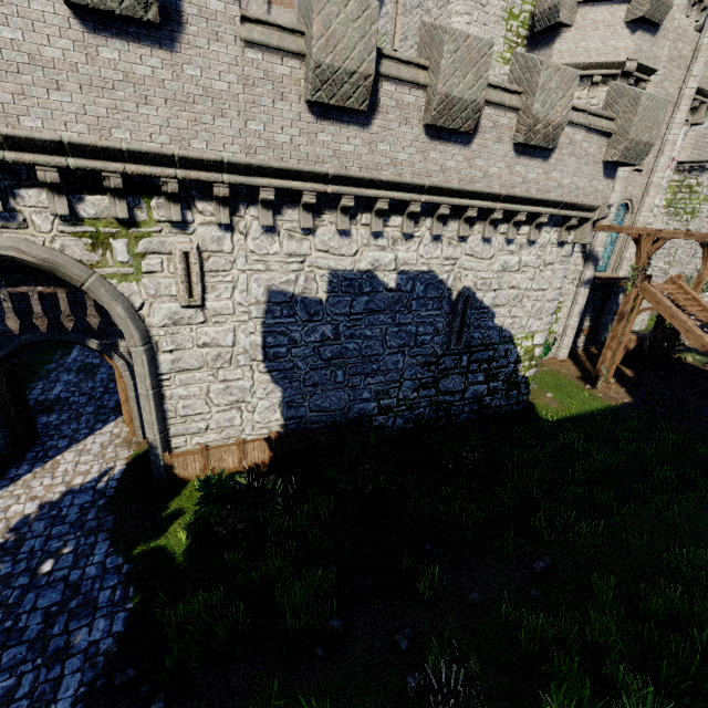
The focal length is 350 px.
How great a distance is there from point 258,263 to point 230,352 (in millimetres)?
2475

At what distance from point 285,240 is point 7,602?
9579mm

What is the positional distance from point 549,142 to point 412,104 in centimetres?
443

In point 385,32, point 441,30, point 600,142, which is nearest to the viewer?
point 441,30

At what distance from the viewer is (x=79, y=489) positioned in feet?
32.0

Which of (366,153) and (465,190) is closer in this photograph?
(366,153)

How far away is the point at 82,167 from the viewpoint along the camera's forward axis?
662cm

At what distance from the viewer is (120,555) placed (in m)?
8.00

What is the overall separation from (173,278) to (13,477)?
7.68 meters

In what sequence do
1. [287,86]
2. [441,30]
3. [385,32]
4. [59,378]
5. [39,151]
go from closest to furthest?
[39,151] → [287,86] → [441,30] → [59,378] → [385,32]

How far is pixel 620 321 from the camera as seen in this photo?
17203mm

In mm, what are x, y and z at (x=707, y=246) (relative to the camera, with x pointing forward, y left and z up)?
(17922, -17894, 5461)

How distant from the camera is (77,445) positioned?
449 inches

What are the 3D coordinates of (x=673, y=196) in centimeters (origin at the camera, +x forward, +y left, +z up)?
(3716, -3350, 1655)

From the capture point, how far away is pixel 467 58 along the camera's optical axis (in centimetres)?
807

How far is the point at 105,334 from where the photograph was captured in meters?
10.4

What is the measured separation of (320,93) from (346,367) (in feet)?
23.1

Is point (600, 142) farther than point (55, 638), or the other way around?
point (600, 142)

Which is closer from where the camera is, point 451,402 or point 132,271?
point 132,271

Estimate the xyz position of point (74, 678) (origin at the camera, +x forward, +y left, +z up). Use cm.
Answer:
(604, 476, -554)

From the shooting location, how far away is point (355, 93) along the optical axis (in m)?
7.57

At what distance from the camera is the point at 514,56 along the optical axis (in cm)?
961

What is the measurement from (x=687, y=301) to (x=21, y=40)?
2544 cm
